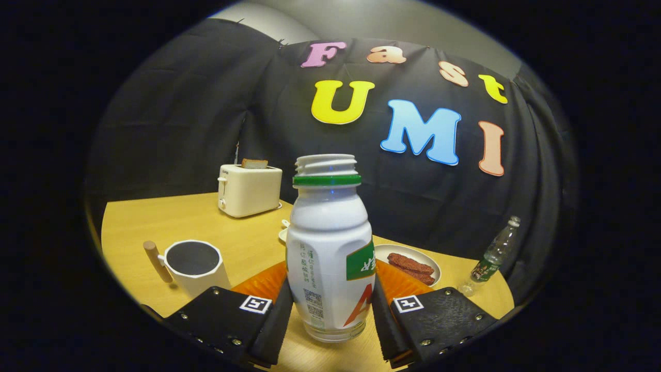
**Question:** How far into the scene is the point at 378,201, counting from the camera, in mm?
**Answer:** Approximately 648 millimeters.

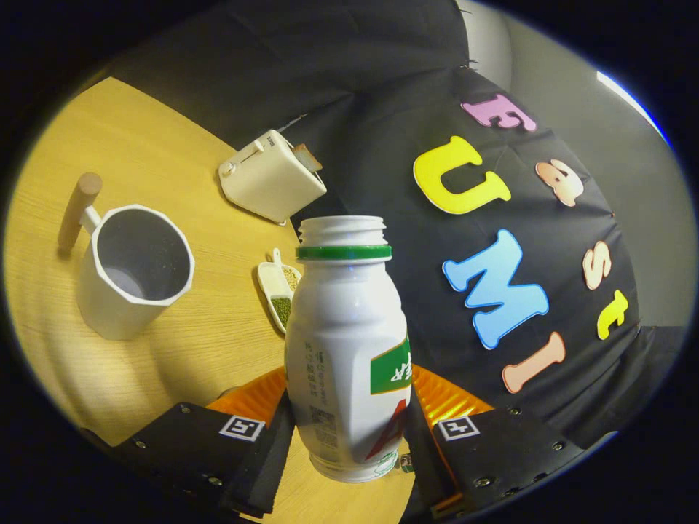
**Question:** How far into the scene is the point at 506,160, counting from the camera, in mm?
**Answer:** Approximately 608 millimeters.

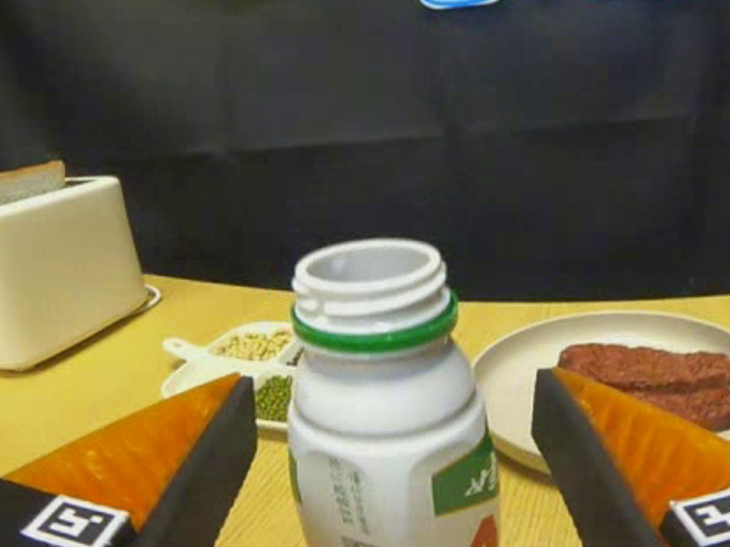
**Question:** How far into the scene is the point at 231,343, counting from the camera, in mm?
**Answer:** Approximately 457 millimeters.

